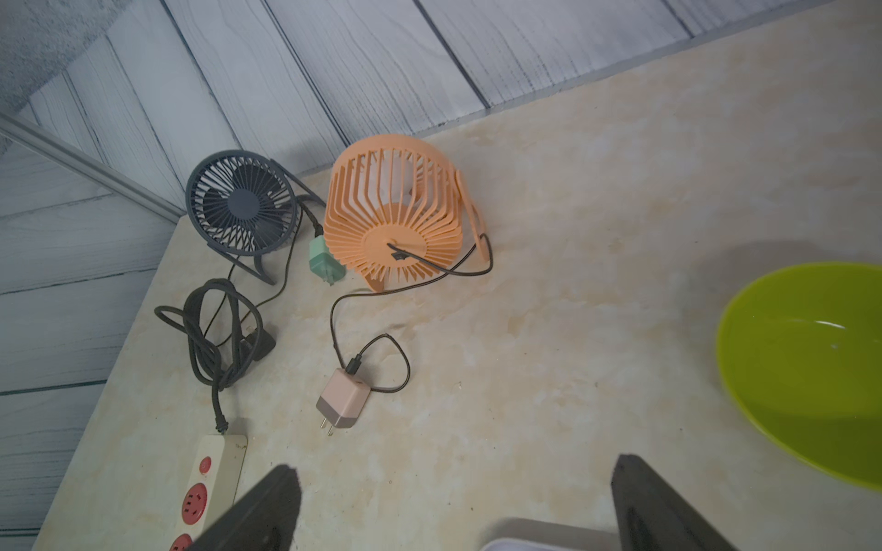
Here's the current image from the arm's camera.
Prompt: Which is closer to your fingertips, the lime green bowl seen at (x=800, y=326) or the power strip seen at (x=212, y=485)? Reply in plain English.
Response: Closer one's the lime green bowl.

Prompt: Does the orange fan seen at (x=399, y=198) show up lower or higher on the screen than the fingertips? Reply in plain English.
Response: The orange fan seen at (x=399, y=198) is higher in the 2D image.

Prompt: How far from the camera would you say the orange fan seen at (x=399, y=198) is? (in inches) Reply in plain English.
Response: I'd estimate 9.7 inches.

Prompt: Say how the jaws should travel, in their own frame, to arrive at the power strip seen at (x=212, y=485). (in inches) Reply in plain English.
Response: Measured from the fingertips in the gripper frame, the power strip seen at (x=212, y=485) lies 9.9 inches to the left, 9.4 inches down and 6.0 inches forward.

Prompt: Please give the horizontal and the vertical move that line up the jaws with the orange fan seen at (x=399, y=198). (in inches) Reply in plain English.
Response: Jog 1.4 inches to the left and 1.6 inches up.

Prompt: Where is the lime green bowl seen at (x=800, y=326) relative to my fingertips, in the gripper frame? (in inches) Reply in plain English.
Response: The fingertips will meet the lime green bowl seen at (x=800, y=326) after a gripper-frame move of 9.2 inches to the right, 0.8 inches down and 4.5 inches forward.

